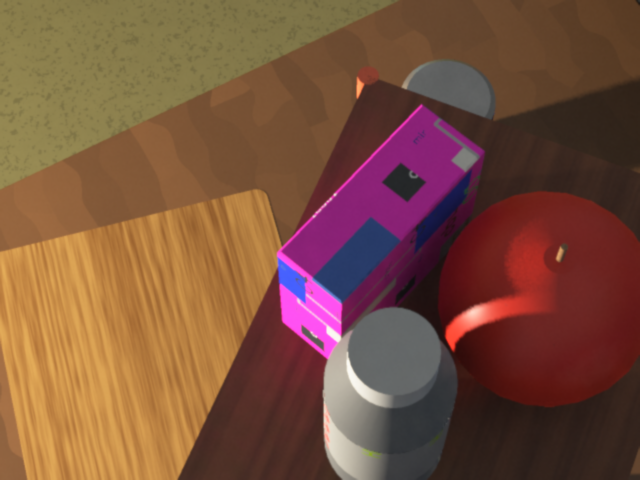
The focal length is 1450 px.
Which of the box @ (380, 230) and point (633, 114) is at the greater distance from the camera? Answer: point (633, 114)
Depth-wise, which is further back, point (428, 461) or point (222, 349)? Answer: point (222, 349)
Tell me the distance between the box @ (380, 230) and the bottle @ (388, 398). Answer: 7.4 cm
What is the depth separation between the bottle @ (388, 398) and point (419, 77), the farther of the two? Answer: 53.6 cm
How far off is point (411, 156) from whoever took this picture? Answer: 52.7 cm
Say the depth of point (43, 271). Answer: 107.3 cm
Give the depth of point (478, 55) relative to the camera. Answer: 114.9 cm
